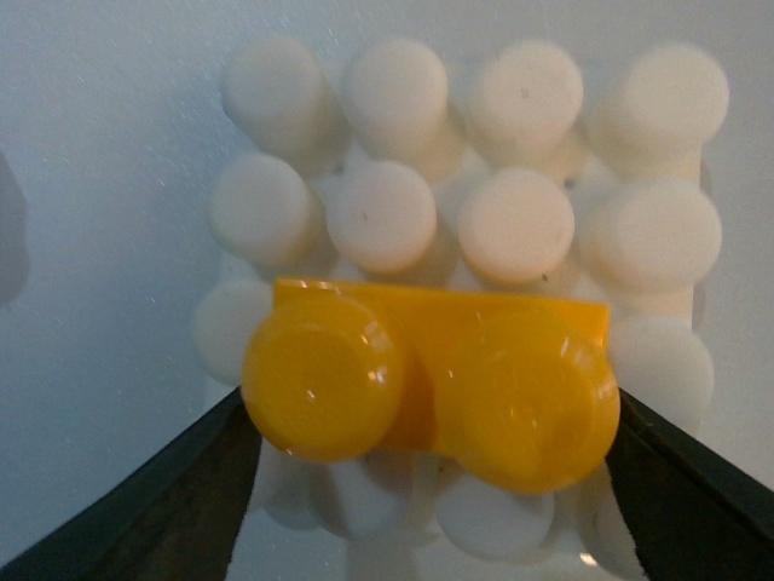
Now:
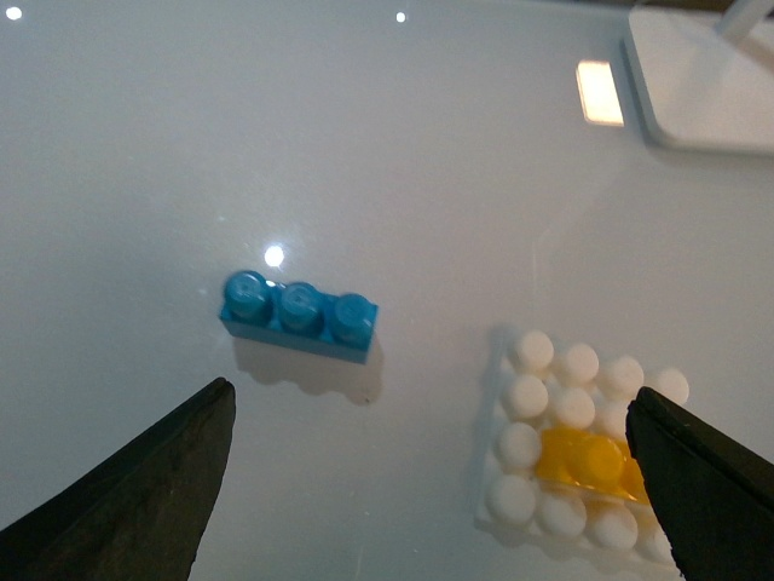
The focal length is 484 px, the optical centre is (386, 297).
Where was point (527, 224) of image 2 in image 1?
out of view
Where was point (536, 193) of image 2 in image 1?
out of view
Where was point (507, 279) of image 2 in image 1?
out of view
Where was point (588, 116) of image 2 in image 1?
out of view
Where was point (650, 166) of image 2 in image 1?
out of view
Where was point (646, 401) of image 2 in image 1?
on the gripper
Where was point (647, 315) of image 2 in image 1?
out of view
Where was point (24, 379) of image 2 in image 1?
out of view
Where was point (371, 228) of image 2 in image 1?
out of view
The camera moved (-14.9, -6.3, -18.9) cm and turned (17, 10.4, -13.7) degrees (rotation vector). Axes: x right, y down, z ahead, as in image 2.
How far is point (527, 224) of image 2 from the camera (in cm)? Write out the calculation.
In image 1: out of view, so can't triangulate
Depth by eye ≈ 38.6 cm
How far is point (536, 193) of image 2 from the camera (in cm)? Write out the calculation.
In image 1: out of view, so can't triangulate
Depth by eye ≈ 40.0 cm
